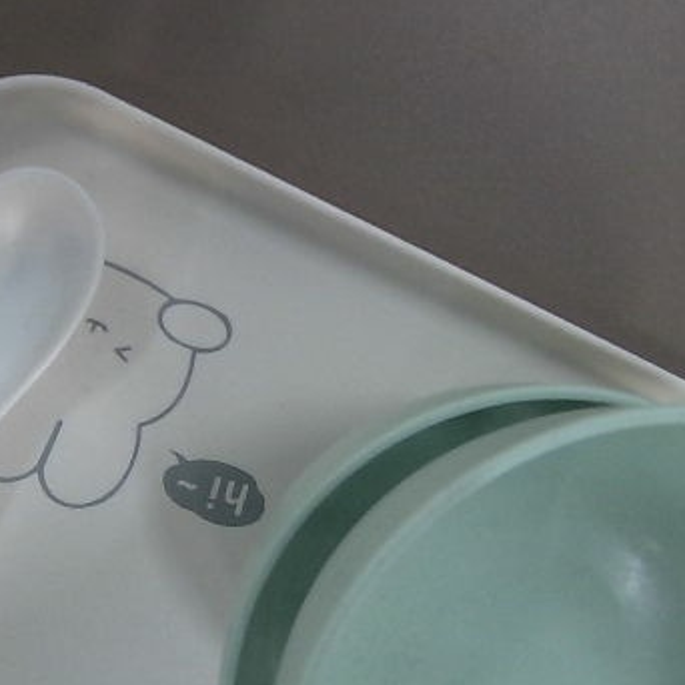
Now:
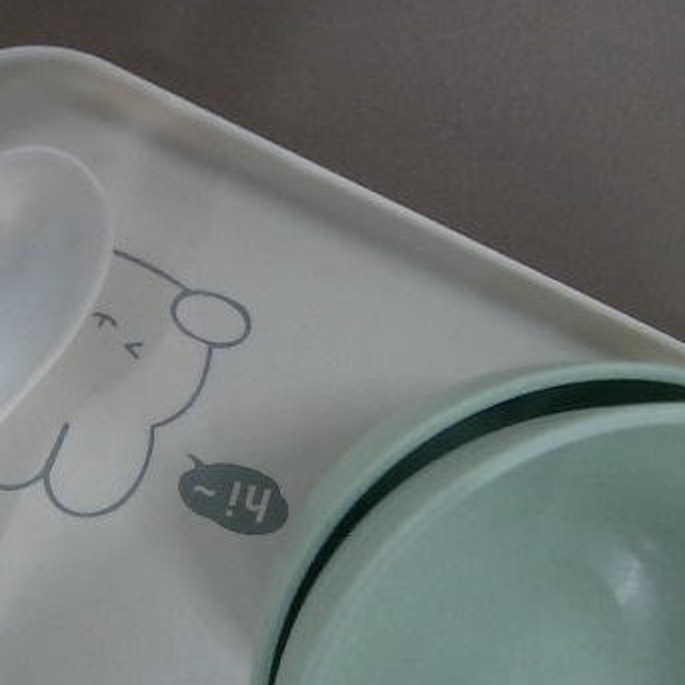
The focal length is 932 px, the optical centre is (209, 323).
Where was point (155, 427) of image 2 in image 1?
[141, 426]
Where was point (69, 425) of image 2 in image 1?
[62, 422]
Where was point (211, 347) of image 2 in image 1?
[194, 352]
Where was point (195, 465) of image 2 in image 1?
[178, 461]
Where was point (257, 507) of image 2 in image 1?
[235, 501]
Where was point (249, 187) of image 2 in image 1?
[231, 205]
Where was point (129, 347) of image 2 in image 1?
[118, 351]
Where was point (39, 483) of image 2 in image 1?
[33, 476]
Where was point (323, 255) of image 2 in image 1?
[299, 269]
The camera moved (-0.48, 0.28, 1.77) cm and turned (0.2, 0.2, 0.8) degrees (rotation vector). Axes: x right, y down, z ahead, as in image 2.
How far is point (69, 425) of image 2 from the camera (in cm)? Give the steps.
Same point in image 1: (62, 422)
Lens distortion: small
Without the rotation = (62, 422) rotated by (-0.2, -0.2, -0.8) degrees = (60, 427)
Shift in x = 60 − 69 = -9 px, too small to triangulate
Depth by eye ≈ 21.9 cm
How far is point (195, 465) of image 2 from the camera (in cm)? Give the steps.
Same point in image 1: (178, 461)
Lens distortion: small
Without the rotation = (178, 461) rotated by (-0.2, -0.2, -0.8) degrees = (177, 465)
Shift in x = 177 − 195 = -18 px
Pixels from centre = 177 − 209 = -32 px
Depth = (focal length × move right − pixels from centre × move ahead) ÷ shift = (932 × (-0.48) − (-32) × 1.77) ÷ (-18) = (-447.36 − (-56.64)) ÷ (-18) = -390.72 ÷ (-18) = 21.7 cm
